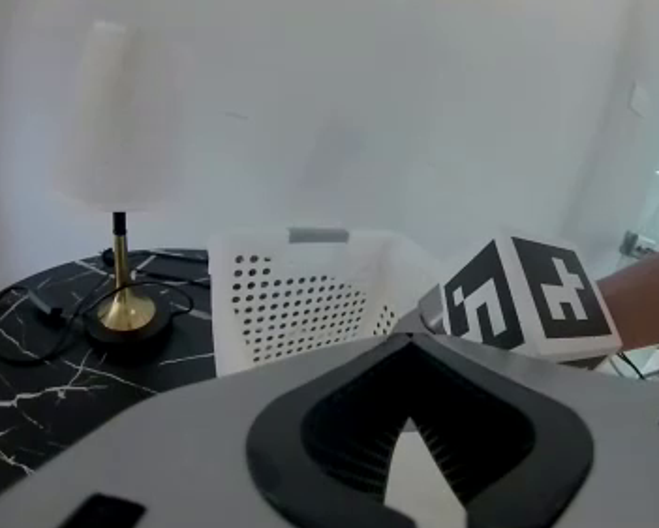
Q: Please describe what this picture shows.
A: A white perforated plastic basket stands beside a black marble-patterned table holding a lamp with a gold and black base, while a cube with black-and-white markers appears at the right and part of a grey and black device fills the foreground.
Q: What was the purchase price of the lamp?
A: The photo cannot show that.
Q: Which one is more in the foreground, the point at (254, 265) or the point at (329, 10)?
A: The point at (254, 265) is closest.
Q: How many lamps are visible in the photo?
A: One lamp.
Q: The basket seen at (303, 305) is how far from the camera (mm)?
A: About 376mm from the camera.
